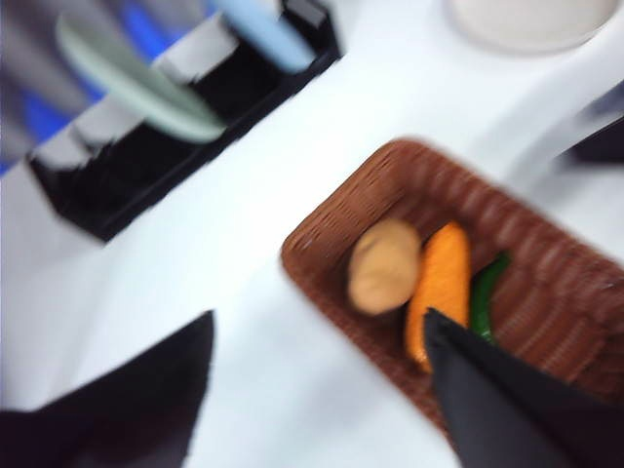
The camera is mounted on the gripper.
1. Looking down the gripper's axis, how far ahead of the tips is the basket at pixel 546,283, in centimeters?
roughly 24.8 cm
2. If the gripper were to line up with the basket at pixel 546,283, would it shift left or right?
right
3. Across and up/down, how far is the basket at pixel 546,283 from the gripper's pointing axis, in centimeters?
20.6 cm to the right; 11.1 cm down
